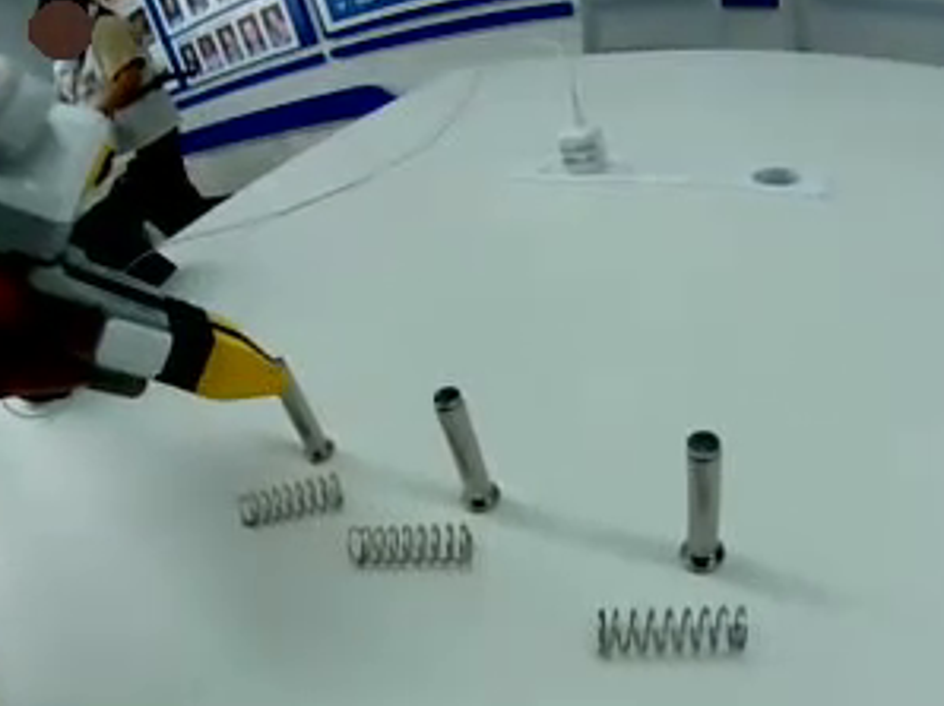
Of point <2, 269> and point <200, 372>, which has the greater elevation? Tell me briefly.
It's point <2, 269>.
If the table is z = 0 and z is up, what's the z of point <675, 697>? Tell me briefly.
Its height is 0.000 metres.
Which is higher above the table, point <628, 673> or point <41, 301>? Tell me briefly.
It's point <41, 301>.
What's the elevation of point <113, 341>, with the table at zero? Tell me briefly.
Its height is 0.122 metres.
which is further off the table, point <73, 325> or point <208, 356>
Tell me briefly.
Point <73, 325> is higher.
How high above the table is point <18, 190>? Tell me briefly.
It's 0.192 metres up.
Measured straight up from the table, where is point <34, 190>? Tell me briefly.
Its height is 0.189 metres.
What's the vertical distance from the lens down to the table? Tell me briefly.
It's 0.205 metres up.
